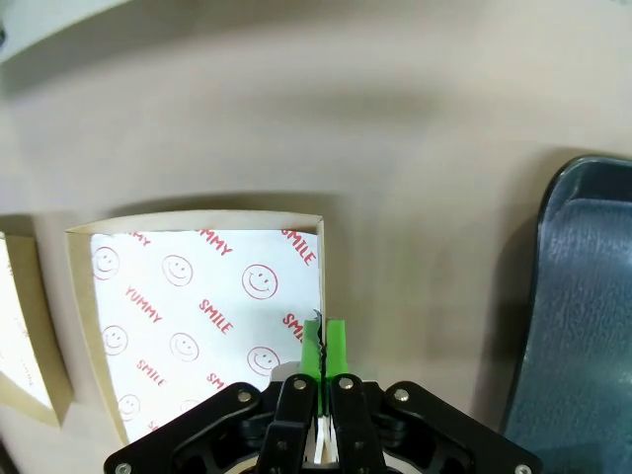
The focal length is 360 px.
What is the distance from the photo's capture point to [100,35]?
0.155 metres

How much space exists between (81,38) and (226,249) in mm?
162

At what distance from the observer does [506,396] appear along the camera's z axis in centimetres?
16.6

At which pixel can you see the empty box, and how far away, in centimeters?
(198, 296), 17.2 centimeters

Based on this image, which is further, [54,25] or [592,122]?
[54,25]

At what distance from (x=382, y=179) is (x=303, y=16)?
0.281ft

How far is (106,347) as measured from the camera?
7.03 inches

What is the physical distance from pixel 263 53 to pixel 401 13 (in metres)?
0.067

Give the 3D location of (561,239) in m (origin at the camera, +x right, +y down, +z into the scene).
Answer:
(0.116, -0.003, 0.142)

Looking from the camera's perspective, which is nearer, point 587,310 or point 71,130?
point 587,310

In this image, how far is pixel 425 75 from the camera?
0.142 m

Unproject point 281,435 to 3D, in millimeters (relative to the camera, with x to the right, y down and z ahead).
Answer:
(-9, 46, 78)

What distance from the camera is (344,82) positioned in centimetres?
14.7

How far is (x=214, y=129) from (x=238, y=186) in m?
0.030

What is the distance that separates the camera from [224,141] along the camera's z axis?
159 millimetres

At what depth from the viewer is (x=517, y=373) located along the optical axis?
0.462 feet

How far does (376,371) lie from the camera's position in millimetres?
171
